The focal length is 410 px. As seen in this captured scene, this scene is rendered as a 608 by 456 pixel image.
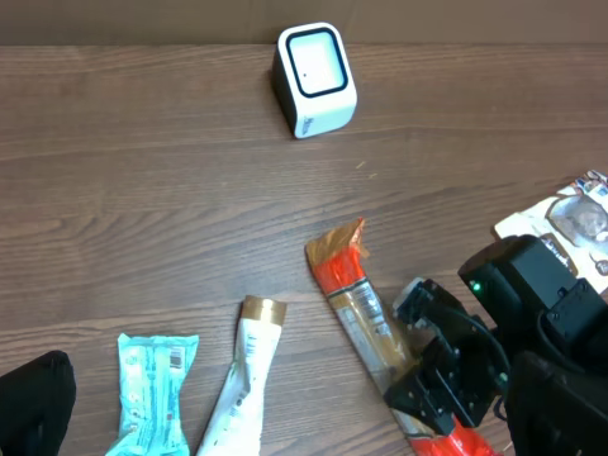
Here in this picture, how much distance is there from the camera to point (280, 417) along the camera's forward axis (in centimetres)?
46.5

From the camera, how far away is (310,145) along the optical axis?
584 millimetres

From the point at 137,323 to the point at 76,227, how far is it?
139 mm

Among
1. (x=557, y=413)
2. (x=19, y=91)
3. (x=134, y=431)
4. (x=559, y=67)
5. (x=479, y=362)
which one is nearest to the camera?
(x=557, y=413)

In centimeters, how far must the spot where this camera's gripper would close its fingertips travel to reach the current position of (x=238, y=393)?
38.3

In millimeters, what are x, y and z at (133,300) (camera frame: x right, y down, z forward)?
(-199, 85, 468)

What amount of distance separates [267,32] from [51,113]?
322 millimetres

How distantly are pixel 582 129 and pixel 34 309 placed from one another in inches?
33.49

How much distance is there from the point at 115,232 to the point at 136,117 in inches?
6.39

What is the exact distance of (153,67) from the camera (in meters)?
0.57

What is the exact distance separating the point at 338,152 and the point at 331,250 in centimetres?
16.2

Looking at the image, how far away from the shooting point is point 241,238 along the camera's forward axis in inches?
20.43

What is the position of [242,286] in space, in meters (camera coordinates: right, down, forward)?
(-0.076, 0.072, 0.501)

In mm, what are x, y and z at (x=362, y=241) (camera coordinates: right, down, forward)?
(78, 18, 555)

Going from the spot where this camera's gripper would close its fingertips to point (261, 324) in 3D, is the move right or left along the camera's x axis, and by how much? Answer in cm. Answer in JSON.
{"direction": "left", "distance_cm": 4.3}

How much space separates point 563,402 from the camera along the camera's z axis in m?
0.07

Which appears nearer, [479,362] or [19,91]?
[479,362]

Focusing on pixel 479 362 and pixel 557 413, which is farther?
pixel 479 362

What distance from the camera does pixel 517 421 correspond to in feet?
0.27

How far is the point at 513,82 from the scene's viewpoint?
708 millimetres

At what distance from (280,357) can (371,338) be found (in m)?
0.11

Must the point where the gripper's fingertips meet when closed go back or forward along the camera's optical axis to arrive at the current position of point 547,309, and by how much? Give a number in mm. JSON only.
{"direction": "forward", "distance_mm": 219}

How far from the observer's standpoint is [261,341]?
457 millimetres

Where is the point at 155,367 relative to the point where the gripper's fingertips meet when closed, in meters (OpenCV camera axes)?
(-0.153, 0.115, 0.333)

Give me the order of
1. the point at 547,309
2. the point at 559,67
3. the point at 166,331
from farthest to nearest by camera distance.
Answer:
the point at 559,67 → the point at 166,331 → the point at 547,309

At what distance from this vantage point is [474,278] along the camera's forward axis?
348mm

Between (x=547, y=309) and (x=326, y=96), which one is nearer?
(x=547, y=309)
